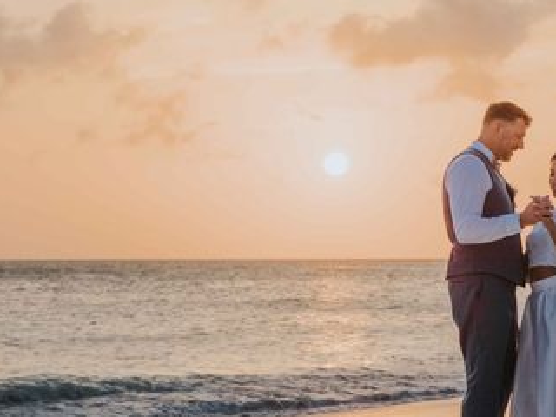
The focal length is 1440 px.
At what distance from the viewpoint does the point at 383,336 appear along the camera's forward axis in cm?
3479

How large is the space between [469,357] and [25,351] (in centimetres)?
2227

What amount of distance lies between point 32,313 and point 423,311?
1328cm

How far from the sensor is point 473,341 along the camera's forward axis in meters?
7.90

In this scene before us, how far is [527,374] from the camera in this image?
319 inches

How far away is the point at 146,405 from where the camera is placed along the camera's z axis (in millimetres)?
18369

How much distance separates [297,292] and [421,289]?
957 cm

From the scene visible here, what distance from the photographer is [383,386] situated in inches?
801

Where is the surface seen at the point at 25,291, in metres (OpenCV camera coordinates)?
(-10.92, 3.56, 63.29)

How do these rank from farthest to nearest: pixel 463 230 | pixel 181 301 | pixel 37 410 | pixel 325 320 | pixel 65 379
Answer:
1. pixel 181 301
2. pixel 325 320
3. pixel 65 379
4. pixel 37 410
5. pixel 463 230

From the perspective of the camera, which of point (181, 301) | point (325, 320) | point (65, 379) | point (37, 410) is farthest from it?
point (181, 301)

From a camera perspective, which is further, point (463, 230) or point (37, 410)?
point (37, 410)

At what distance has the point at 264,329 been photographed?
37.5 m

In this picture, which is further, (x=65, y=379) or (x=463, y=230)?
(x=65, y=379)

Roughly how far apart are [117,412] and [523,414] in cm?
1028

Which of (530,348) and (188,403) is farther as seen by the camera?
(188,403)

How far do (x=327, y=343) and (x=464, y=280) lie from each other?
23.3 meters

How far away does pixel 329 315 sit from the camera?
4530 cm

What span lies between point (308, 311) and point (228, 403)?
97.4ft

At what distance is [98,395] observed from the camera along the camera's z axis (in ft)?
64.4

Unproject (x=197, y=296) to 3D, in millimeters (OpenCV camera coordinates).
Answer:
(-3407, 3715, 61407)

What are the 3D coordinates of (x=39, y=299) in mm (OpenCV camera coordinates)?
(-8999, 3438, 55185)

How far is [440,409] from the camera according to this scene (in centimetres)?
1667
